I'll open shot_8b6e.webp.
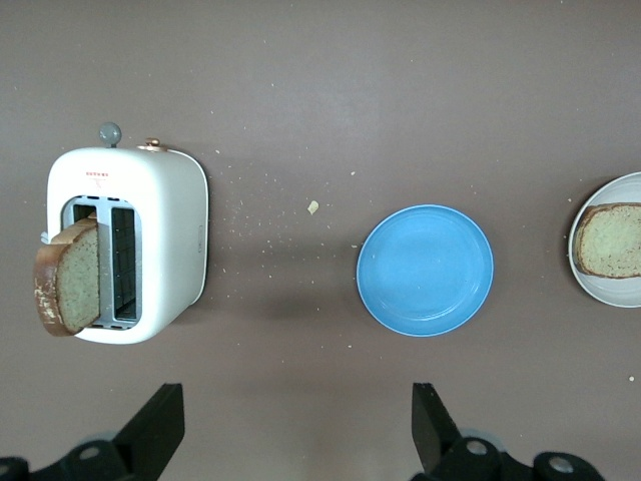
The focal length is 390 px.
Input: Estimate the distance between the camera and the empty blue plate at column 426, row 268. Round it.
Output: The empty blue plate at column 426, row 268 has a depth from the camera of 58 cm.
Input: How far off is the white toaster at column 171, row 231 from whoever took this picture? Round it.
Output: Along the camera's viewing axis, the white toaster at column 171, row 231 is 44 cm out.
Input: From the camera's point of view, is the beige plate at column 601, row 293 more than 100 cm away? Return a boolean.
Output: false
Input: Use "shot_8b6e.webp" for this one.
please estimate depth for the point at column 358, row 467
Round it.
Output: By my estimate, the point at column 358, row 467 is 66 cm from the camera.
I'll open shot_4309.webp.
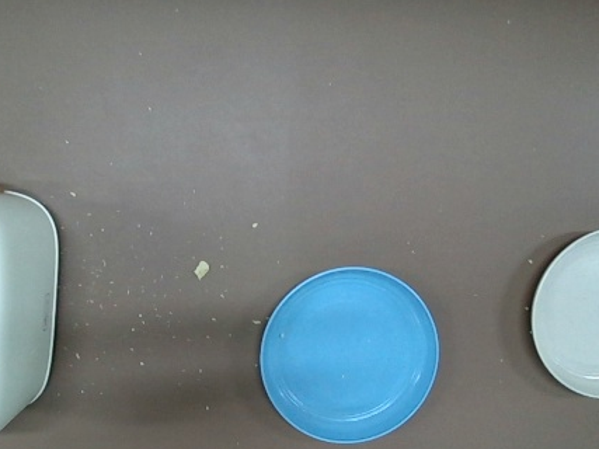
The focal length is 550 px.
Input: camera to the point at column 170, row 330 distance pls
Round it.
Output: The point at column 170, row 330 lies at roughly 58 cm from the camera.
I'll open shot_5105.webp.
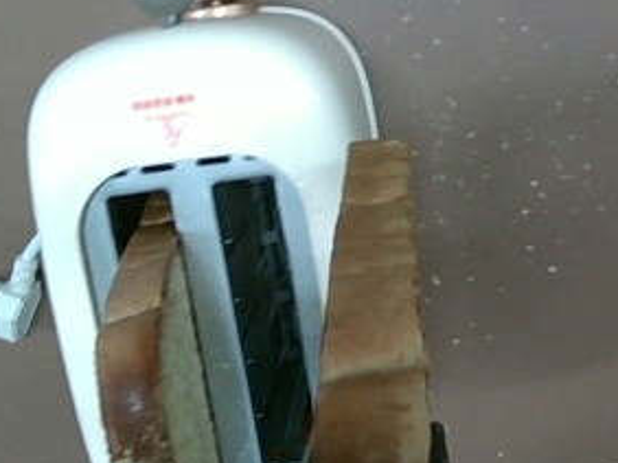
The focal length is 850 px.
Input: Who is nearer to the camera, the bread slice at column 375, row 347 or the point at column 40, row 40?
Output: Of the point at column 40, row 40 and the bread slice at column 375, row 347, the one nearer the lens is the bread slice at column 375, row 347.
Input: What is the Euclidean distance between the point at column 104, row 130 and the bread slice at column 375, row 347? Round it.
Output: The point at column 104, row 130 and the bread slice at column 375, row 347 sit about 22 cm from each other.
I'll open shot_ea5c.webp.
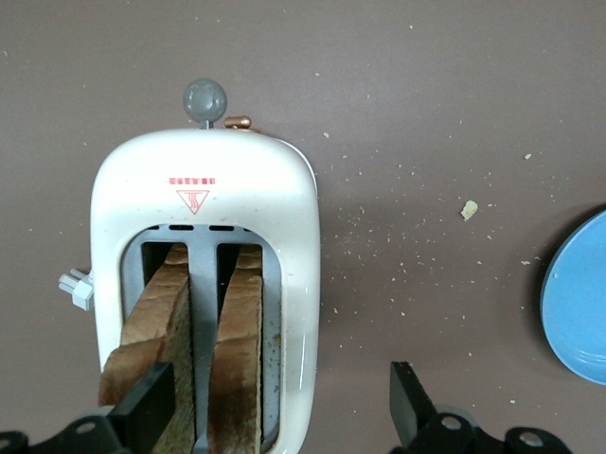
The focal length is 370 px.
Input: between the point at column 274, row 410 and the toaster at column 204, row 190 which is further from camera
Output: Of the point at column 274, row 410 and the toaster at column 204, row 190, the more distant from the viewpoint is the point at column 274, row 410.
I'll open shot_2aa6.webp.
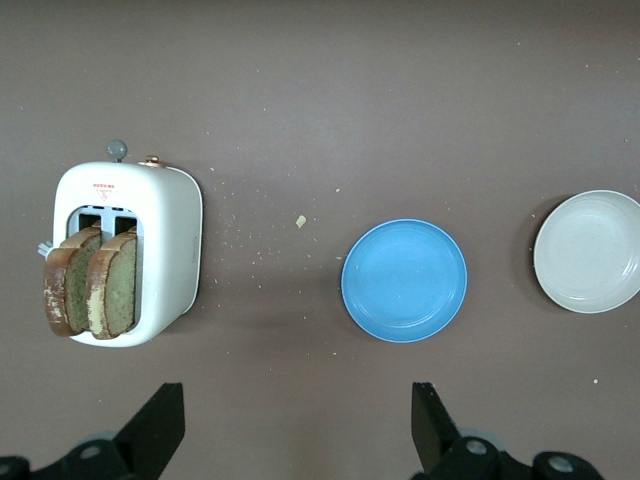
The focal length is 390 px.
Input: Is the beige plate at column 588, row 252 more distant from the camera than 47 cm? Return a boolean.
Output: true
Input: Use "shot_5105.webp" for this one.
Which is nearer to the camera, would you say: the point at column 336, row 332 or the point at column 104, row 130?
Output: In the comparison between the point at column 336, row 332 and the point at column 104, row 130, the closer to the camera is the point at column 336, row 332.
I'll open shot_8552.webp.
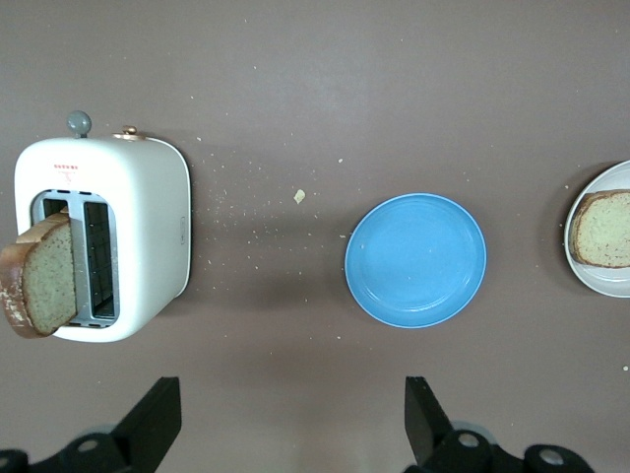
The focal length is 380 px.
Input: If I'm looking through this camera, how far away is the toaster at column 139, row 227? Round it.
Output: The distance between the lens and the toaster at column 139, row 227 is 40 cm.
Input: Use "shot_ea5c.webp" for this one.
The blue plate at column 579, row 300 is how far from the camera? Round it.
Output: The depth of the blue plate at column 579, row 300 is 38 cm.
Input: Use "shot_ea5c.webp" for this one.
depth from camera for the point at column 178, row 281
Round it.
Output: The point at column 178, row 281 appears at a camera distance of 20 cm.
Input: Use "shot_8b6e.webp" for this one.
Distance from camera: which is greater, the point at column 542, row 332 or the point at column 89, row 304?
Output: Seen from the camera, of the point at column 542, row 332 and the point at column 89, row 304 the further one is the point at column 542, row 332.
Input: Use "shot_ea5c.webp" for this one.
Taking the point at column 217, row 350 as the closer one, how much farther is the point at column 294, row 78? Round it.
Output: The camera's distance to the point at column 294, row 78 is greater than its distance to the point at column 217, row 350 by 18 cm.
